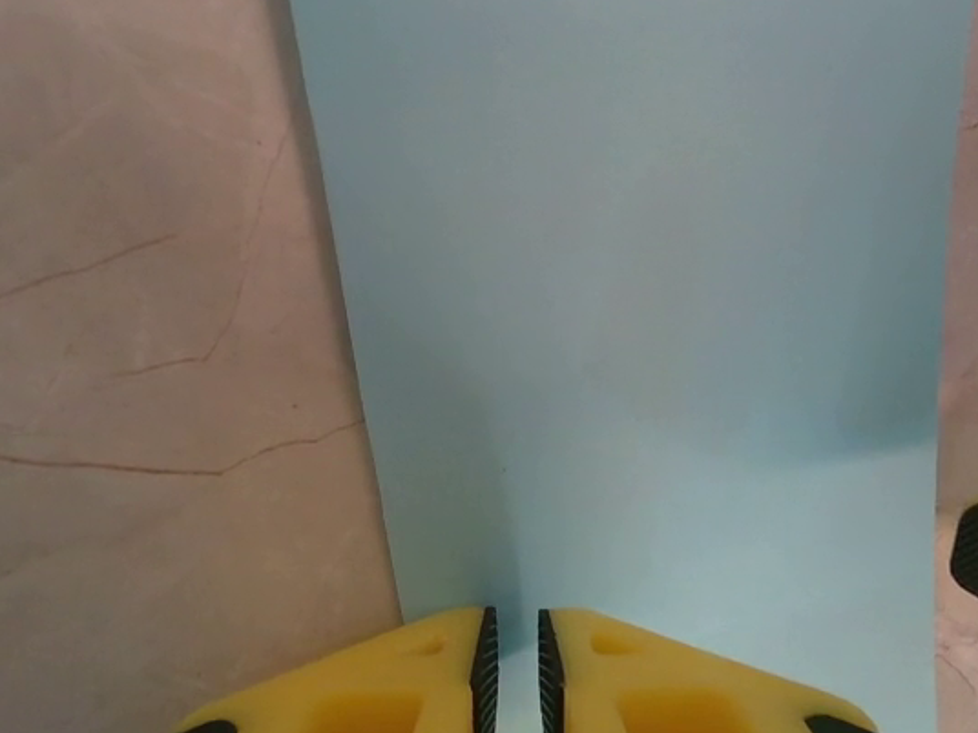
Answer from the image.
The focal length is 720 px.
The light blue paper at (637, 168) lies roughly 2.4 in from the fingertips.
